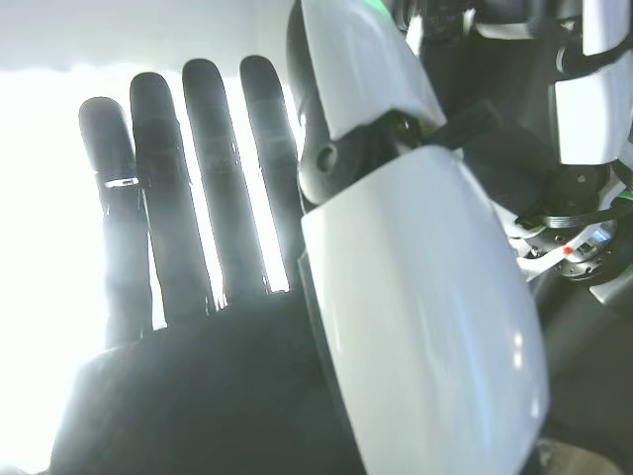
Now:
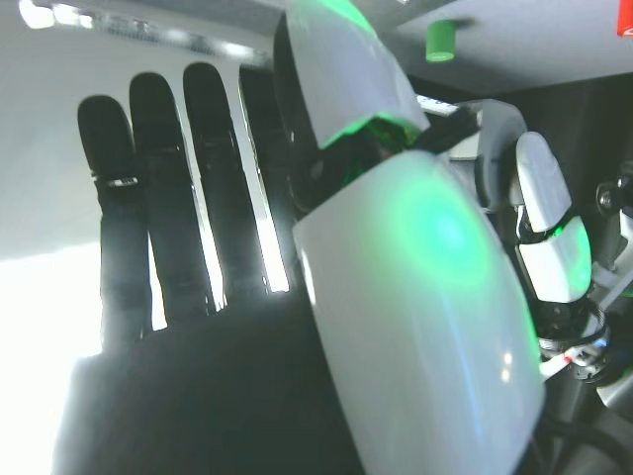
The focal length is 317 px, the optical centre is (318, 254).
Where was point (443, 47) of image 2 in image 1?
out of view
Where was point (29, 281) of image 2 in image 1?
out of view
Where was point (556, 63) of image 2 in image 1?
out of view
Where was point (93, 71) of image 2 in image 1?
out of view
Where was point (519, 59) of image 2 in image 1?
out of view
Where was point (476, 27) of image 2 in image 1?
out of view
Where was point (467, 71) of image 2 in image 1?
out of view
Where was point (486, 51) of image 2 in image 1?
out of view
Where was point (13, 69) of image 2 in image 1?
out of view
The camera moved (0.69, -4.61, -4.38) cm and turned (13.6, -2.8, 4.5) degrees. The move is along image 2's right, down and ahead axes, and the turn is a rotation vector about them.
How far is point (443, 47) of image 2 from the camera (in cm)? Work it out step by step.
Same point in image 1: out of view, so can't triangulate
Depth by eye ≈ 35.2 cm
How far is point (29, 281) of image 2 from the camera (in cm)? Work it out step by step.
Same point in image 1: out of view, so can't triangulate
Depth by eye ≈ 29.6 cm
